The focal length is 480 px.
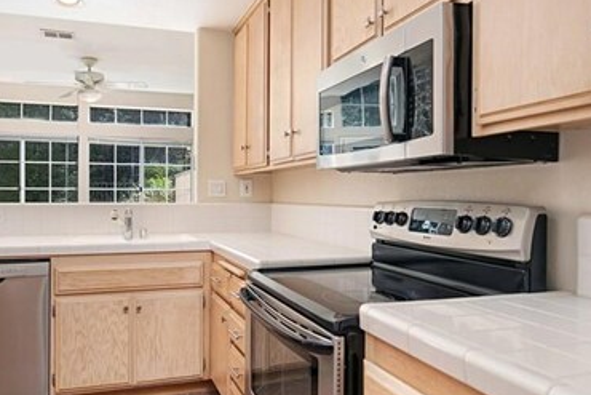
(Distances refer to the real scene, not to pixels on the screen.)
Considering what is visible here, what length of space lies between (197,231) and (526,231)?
2.29 metres

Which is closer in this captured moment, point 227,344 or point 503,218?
point 503,218

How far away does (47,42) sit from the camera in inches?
165

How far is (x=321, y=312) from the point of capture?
126 centimetres

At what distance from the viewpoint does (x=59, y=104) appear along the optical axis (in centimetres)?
602

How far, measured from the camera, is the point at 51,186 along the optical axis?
588cm

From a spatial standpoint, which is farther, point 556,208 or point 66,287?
point 66,287

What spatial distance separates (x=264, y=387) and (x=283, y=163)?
1.18 m

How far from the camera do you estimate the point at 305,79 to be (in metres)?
2.26

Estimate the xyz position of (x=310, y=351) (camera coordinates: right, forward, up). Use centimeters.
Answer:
(3, 125, -40)

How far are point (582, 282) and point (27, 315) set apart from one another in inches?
93.6

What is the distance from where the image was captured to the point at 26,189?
18.9 ft

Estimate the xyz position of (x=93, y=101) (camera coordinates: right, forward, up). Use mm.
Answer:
(-2419, 5525, 1141)

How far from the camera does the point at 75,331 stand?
8.00 feet

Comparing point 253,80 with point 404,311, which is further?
point 253,80

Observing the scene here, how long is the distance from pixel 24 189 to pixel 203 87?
3.74m

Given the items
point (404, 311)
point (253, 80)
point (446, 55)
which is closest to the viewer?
point (404, 311)

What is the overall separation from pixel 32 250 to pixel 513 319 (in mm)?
2217

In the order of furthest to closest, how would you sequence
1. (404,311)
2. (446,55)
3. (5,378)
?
(5,378) > (446,55) > (404,311)

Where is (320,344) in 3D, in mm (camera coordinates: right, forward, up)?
(56, 1214, -367)

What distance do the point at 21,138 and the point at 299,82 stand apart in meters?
4.88

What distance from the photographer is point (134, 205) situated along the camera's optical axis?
122 inches

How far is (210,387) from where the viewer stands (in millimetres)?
2849
